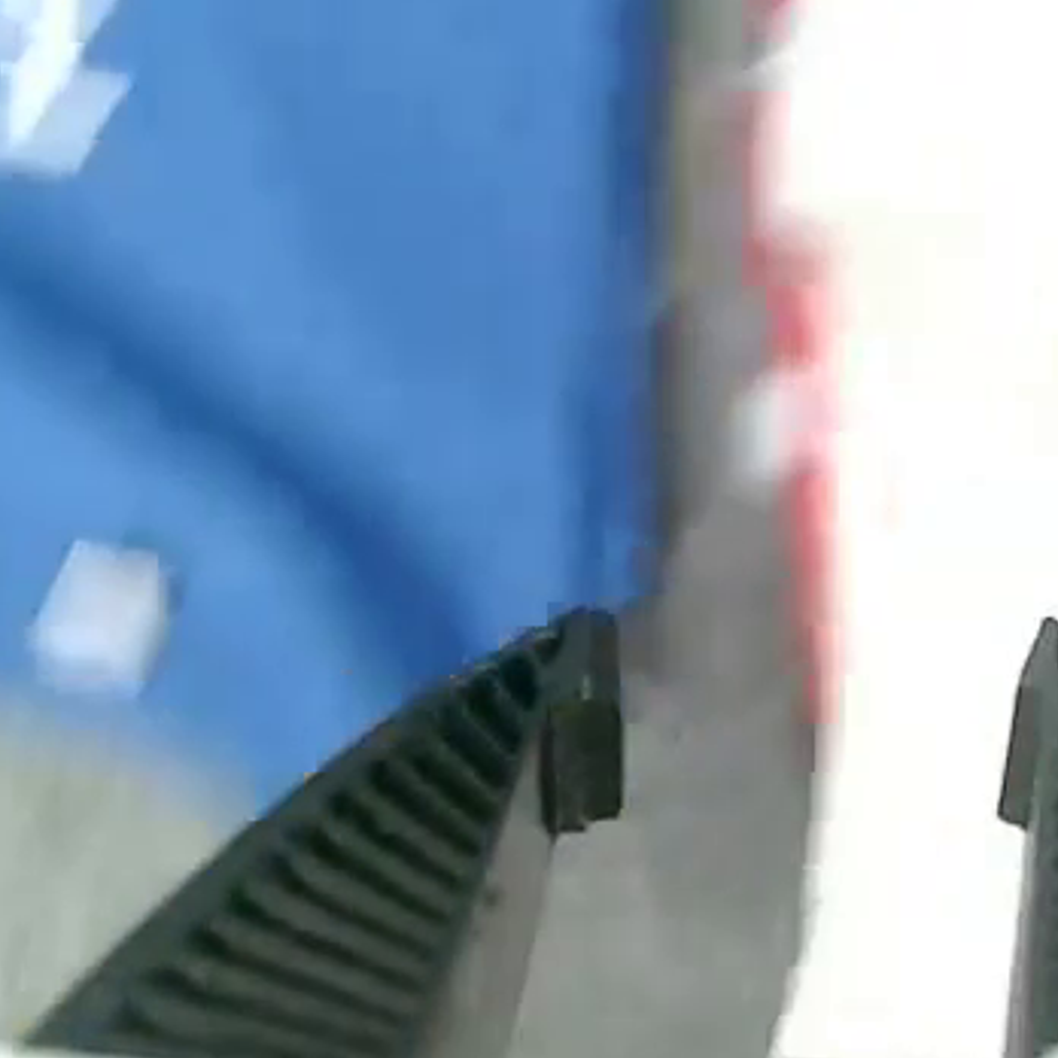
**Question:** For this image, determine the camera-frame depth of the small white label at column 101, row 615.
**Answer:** That's 23.2 centimetres.

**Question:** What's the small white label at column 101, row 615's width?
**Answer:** About 2.1 centimetres.

